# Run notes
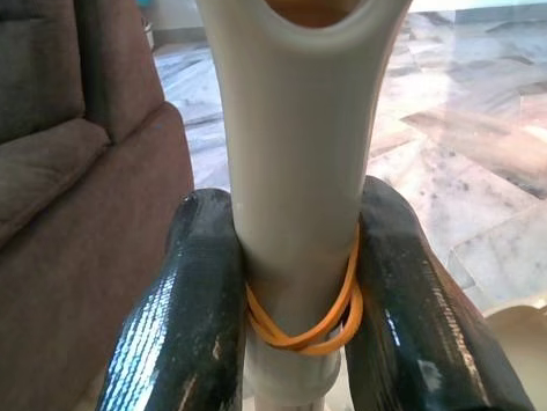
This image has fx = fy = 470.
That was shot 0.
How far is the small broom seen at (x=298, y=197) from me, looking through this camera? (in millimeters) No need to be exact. approx. 66 millimetres
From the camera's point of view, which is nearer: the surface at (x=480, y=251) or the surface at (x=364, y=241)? the surface at (x=364, y=241)
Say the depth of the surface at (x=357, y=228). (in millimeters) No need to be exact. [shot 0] approx. 76 millimetres
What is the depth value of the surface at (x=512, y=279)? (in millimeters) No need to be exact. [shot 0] approx. 1031 millimetres
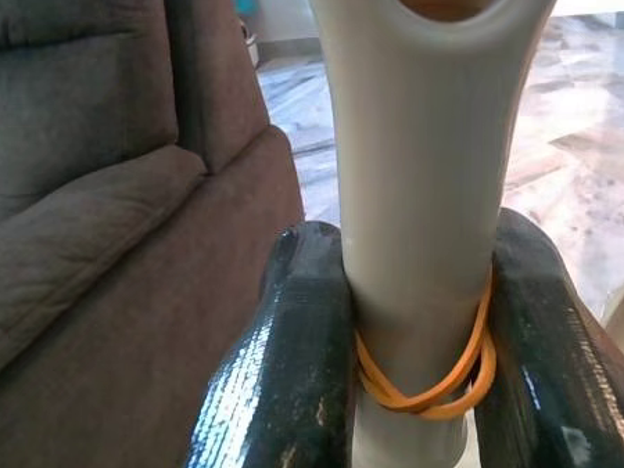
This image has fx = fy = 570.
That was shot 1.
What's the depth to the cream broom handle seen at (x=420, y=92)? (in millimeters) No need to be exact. approx. 57 millimetres
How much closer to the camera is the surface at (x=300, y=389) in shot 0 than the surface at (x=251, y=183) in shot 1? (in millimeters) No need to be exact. 868 millimetres
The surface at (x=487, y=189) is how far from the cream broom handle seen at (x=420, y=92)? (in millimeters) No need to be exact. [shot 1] approx. 15 millimetres
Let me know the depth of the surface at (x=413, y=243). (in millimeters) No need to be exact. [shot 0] approx. 72 millimetres
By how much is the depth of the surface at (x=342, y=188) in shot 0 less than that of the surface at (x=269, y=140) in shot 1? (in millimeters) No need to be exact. 949 millimetres
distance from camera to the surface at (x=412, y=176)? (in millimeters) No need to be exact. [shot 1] approx. 62 millimetres
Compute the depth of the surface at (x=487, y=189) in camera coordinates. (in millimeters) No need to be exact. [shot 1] approx. 64 millimetres
